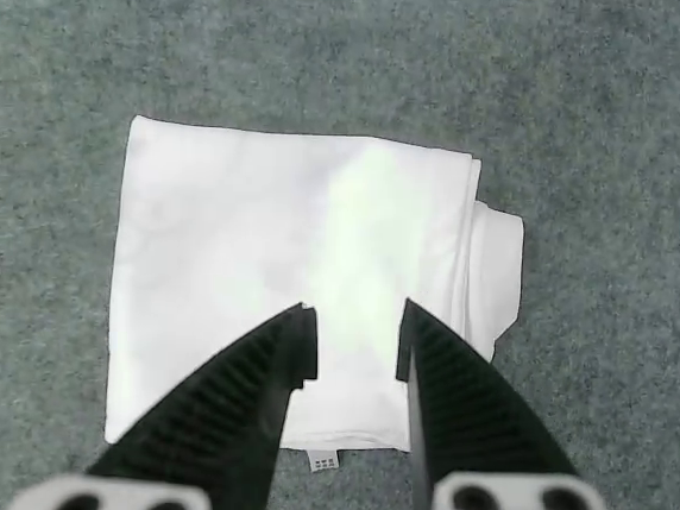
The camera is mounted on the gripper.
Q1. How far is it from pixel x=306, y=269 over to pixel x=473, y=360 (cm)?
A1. About 15.3 cm.

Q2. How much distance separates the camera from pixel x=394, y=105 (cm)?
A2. It's roughly 26.3 cm from the lens.

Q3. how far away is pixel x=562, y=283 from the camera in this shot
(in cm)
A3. Close to 26.9 cm.

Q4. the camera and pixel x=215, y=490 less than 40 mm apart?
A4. No.

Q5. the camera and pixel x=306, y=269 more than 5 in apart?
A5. Yes.

